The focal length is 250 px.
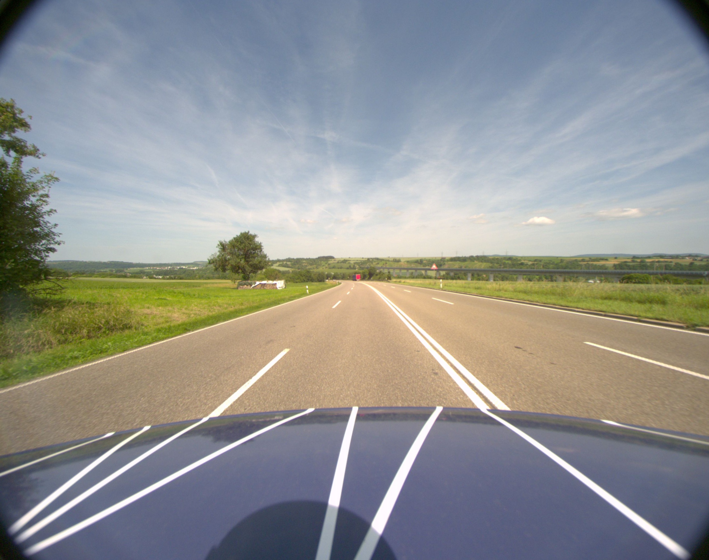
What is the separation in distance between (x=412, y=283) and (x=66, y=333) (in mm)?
45305

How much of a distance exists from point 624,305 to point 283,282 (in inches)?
1784

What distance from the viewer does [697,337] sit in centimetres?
590

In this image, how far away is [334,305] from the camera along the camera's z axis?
15849 millimetres

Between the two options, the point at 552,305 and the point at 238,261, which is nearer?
the point at 552,305

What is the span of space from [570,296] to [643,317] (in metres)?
5.17

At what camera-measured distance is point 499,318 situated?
919 centimetres

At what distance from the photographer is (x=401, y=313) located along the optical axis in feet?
37.0

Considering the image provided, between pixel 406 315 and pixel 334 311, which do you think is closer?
pixel 406 315

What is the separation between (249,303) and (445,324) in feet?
45.4

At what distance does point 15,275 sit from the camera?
645 centimetres

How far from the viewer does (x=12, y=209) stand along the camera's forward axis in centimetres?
695

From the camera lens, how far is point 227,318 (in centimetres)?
1117

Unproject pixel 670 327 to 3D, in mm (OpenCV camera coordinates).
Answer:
(8377, 1183, 6623)

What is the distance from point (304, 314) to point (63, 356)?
303 inches

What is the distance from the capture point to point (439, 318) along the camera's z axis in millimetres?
9621

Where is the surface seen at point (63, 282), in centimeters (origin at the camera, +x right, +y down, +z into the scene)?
(-905, -1, 770)

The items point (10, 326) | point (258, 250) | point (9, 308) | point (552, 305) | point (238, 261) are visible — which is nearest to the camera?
point (10, 326)

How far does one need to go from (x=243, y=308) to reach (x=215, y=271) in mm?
41918

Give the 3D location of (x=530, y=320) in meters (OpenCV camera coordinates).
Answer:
(6.10, 1.32, 8.71)

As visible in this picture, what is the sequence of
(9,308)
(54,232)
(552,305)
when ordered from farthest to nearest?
1. (552,305)
2. (54,232)
3. (9,308)

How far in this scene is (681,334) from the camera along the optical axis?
20.4ft

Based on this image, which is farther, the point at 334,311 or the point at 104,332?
the point at 334,311
